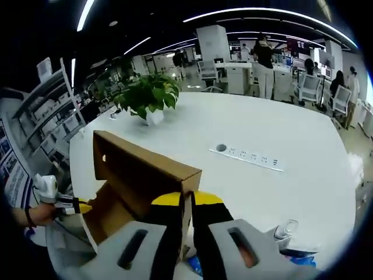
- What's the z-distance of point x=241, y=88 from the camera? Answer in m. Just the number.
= 2.61
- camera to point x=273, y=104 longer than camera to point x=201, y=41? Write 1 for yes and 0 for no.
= 0
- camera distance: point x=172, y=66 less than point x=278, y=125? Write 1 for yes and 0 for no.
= 0
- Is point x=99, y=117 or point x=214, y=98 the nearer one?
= point x=214, y=98
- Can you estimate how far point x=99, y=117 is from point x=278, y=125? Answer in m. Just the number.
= 1.85
